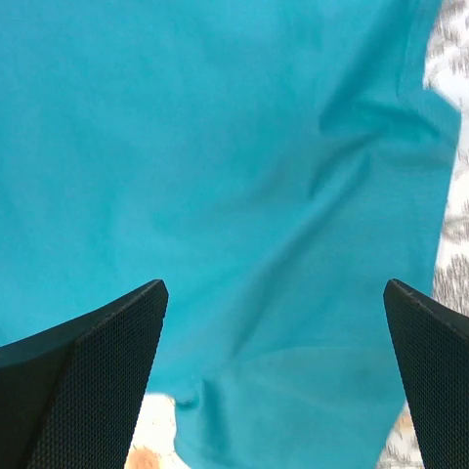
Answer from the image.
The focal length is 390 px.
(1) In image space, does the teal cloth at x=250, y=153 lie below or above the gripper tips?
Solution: above
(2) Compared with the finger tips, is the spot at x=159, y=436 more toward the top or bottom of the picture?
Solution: bottom
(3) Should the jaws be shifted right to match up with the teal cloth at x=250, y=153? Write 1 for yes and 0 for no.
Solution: 0
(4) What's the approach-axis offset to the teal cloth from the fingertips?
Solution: 0.117 metres
